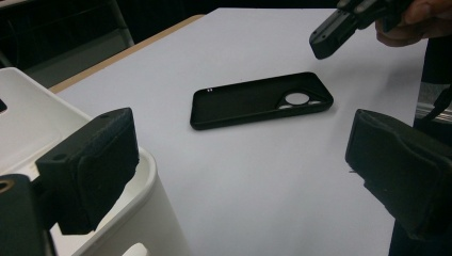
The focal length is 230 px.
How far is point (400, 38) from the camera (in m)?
0.253
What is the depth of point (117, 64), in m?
0.467
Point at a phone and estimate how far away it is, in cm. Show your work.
Location: (261, 101)
Edges: (191, 111), (327, 89)
Size in pixels = sqrt((327 - 191)^2 + (111 - 89)^2) = 138 px
Real size: about 17.5 cm
Distance = focal length * real size / size in pixels = 230 * 17.5 / 138 = 29.2 cm
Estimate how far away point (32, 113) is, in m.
0.271
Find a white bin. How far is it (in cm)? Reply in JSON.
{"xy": [33, 128], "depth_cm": 27.4}
